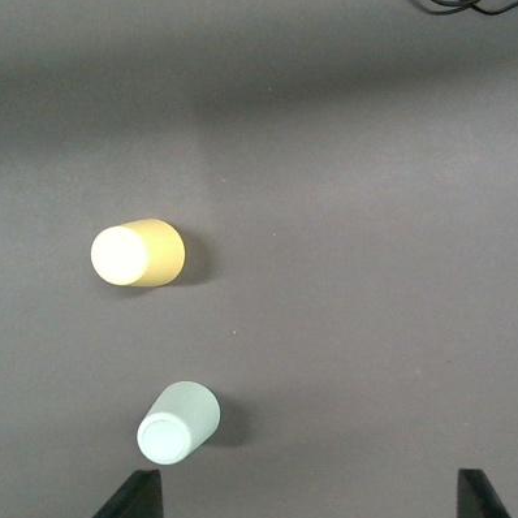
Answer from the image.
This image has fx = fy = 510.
length of the yellow cup (millimetres)	99
the yellow cup width estimate (millimetres)	65
sensor-to-yellow cup distance (millimetres)	481
